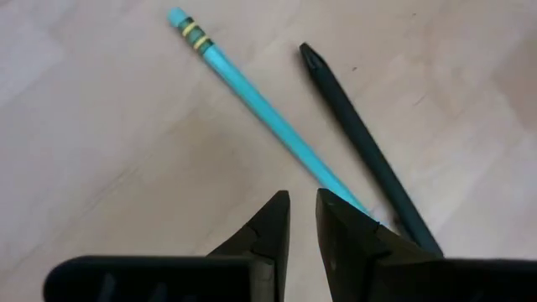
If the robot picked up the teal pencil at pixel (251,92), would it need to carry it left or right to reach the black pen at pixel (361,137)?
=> Right
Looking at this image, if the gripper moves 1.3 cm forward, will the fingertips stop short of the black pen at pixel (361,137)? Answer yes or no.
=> Yes
